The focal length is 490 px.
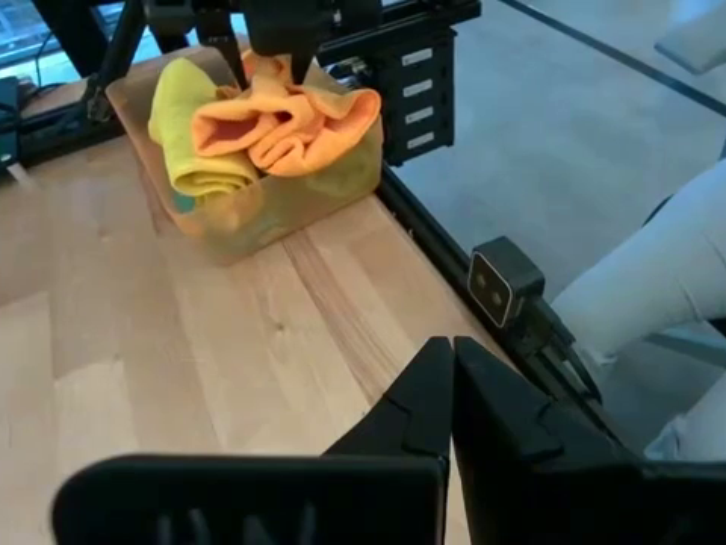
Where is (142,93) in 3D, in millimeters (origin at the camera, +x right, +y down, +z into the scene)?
(-220, -181, 514)

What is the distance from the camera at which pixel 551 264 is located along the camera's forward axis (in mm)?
1217

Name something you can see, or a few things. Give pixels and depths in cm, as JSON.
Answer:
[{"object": "basket", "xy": [313, 197], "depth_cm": 41.9}]

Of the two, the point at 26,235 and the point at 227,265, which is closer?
the point at 227,265

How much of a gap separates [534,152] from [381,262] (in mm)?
1290

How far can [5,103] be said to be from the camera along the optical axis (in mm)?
601

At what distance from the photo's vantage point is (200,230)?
39.6cm

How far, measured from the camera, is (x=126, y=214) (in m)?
0.488

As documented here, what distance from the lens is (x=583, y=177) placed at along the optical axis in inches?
55.14

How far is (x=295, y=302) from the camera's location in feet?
1.263

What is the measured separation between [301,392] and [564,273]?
1023 mm

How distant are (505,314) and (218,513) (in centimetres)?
29.1

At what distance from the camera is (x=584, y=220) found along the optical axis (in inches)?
50.88

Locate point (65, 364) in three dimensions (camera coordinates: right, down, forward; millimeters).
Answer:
(-218, 68, 379)

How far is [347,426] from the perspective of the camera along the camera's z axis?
1.021 feet

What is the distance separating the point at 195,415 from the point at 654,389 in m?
0.951

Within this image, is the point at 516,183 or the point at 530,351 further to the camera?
the point at 516,183

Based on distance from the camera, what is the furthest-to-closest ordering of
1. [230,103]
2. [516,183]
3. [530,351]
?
[516,183], [230,103], [530,351]
